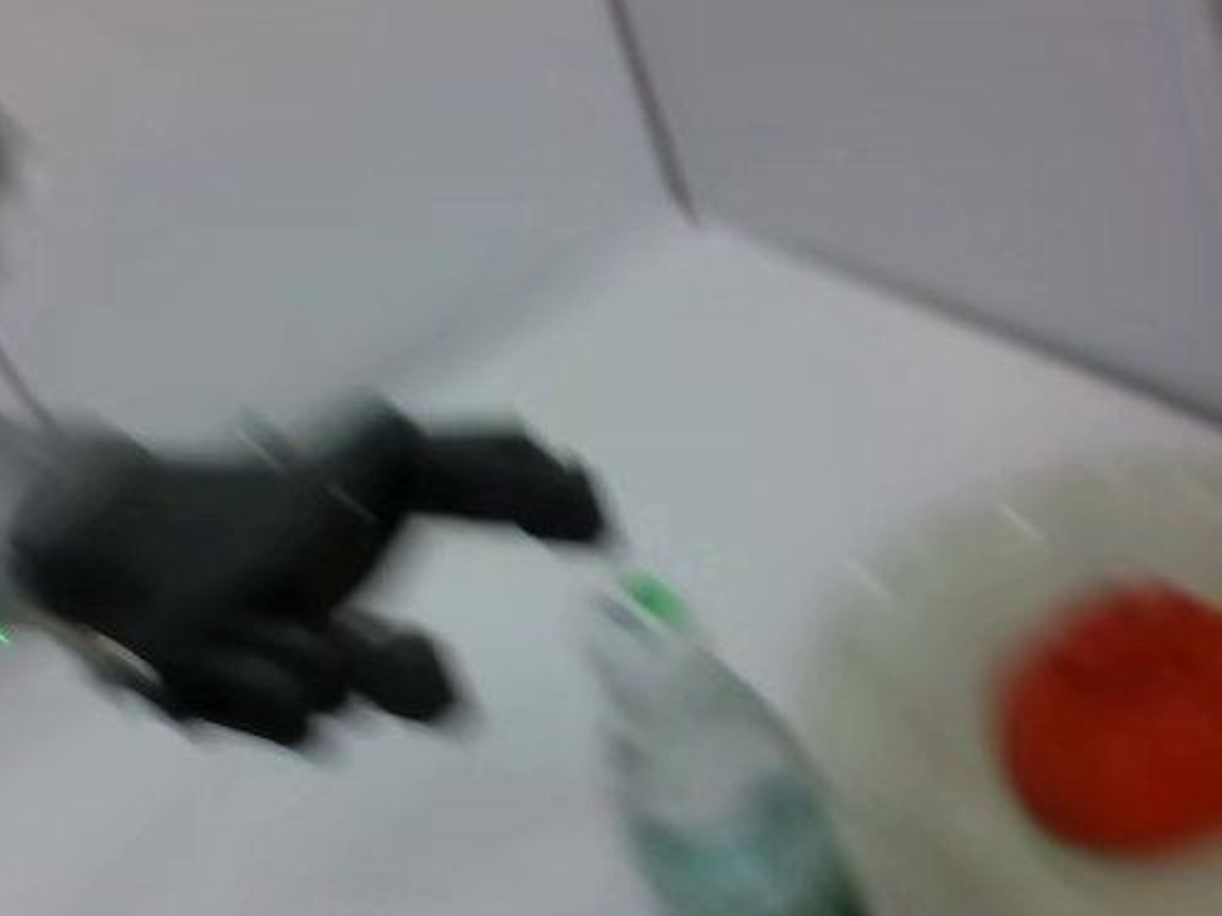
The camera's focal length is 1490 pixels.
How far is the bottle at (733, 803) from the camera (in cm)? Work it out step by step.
Actual size: about 5.6 cm
Edges: (631, 843), (815, 772)
Size in pixels = sqrt((815 - 631)^2 + (843 - 772)^2) = 197 px
Depth = focal length * actual size / size in pixels = 1490 * 5.6 / 197 = 42.4 cm
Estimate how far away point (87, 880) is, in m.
0.71
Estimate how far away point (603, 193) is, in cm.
92.7
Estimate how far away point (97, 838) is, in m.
0.73
